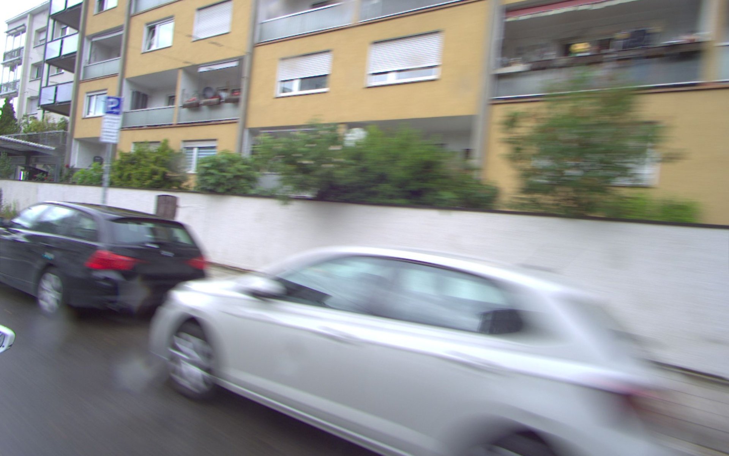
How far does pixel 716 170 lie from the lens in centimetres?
766

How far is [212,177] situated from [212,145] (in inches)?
257

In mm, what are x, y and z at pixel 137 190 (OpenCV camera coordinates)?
(-7427, -1480, 12154)

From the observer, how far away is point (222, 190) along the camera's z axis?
1012cm

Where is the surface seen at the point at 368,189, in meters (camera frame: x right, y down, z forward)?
(0.06, -1.01, 8.06)

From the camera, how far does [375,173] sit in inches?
309

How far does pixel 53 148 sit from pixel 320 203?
818 inches

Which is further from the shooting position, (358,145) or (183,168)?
(183,168)

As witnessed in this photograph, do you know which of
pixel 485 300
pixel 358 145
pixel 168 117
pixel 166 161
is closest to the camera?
pixel 485 300

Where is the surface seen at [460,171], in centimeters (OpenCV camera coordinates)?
(199, -136, 790)

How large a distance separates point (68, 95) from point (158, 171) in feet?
50.2

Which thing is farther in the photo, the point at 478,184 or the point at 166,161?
the point at 166,161

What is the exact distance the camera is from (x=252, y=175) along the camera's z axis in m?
10.5

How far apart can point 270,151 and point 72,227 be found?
3578 mm

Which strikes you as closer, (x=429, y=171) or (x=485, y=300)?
(x=485, y=300)

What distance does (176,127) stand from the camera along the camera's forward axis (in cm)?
1664

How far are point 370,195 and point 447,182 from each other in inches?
63.7

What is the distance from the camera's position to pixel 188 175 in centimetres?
1304

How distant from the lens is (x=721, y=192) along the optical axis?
761cm

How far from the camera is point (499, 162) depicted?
976 centimetres

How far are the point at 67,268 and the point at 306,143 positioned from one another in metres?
4.56

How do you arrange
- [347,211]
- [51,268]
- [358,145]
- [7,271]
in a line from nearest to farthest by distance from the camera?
[51,268] < [7,271] < [347,211] < [358,145]

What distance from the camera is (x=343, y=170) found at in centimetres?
707
